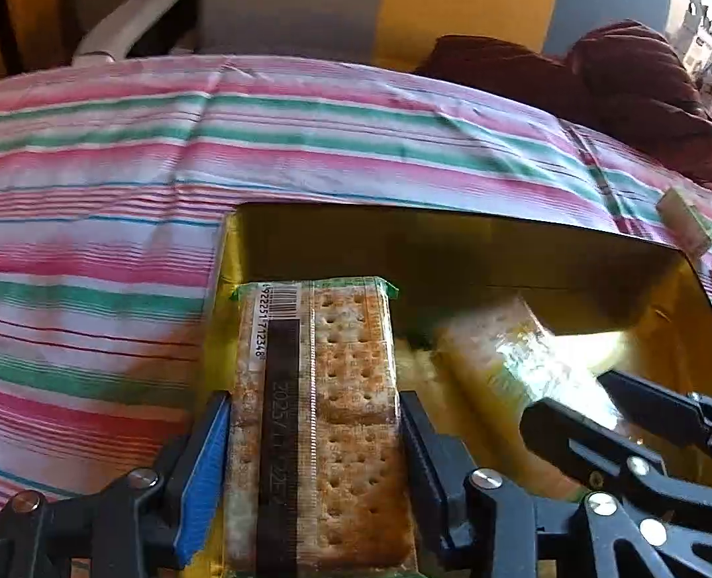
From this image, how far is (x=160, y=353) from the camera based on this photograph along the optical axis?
0.164 meters

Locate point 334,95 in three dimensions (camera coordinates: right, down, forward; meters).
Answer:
(-0.014, -0.151, 0.292)

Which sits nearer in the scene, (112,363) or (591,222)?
(112,363)

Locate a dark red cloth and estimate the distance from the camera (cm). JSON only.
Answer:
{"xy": [620, 89], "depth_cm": 37.4}

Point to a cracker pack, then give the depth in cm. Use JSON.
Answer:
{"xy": [322, 406], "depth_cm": 10.7}

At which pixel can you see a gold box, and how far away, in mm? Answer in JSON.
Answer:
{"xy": [554, 254], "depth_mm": 191}

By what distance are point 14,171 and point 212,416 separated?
0.259 m

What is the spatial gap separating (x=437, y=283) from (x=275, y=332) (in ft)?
0.324

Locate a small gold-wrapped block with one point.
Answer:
[687,221]

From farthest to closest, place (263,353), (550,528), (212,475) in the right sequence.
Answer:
(263,353)
(212,475)
(550,528)

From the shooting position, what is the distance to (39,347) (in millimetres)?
150

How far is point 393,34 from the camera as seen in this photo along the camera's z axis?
71.2cm

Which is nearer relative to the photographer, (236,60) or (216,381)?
(216,381)

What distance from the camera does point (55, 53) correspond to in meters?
0.723

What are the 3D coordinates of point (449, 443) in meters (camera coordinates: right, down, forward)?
(0.024, 0.038, 0.095)

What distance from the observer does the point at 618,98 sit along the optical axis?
37.8 cm

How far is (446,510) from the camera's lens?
7.3 centimetres

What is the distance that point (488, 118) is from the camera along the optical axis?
12.44 inches

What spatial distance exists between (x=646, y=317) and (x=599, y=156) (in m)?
0.200

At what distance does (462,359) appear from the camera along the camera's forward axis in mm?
171

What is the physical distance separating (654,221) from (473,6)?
62.8cm
